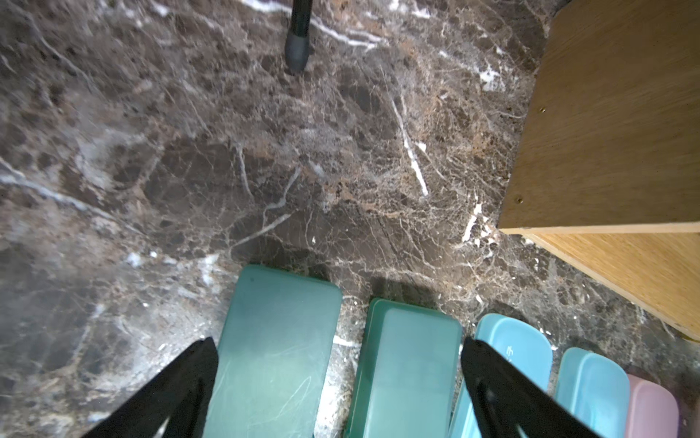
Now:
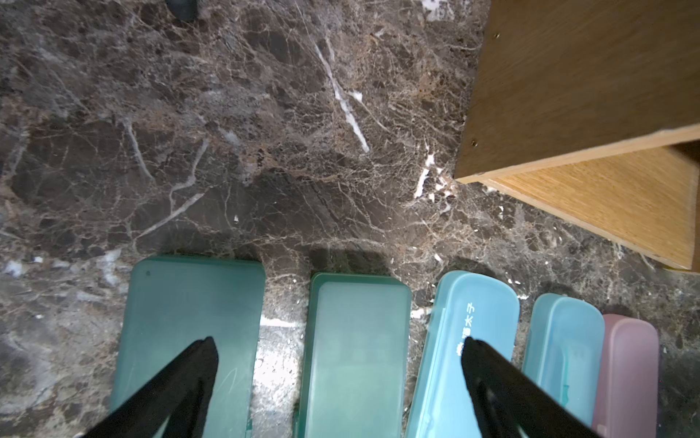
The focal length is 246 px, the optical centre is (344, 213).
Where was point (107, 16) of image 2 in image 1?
[236, 61]
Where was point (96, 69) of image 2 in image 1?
[222, 101]
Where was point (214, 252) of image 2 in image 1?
[292, 267]
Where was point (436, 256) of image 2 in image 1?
[478, 298]
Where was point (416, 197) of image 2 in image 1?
[464, 241]
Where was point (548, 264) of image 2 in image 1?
[576, 319]
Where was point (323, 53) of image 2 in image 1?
[398, 108]
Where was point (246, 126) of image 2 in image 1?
[330, 161]
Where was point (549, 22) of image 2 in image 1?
[596, 110]
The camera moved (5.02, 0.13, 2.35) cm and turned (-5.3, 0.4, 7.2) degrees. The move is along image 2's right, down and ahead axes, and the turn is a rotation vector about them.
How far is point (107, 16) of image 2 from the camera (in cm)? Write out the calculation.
In image 1: (236, 61)
Lens distortion: small, but non-square pixels can throw off triangulation
Depth by eye ~ 15.2 cm
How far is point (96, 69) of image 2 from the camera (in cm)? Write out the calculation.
In image 1: (222, 101)
Lens distortion: small, but non-square pixels can throw off triangulation
Depth by eye ~ 14.9 cm
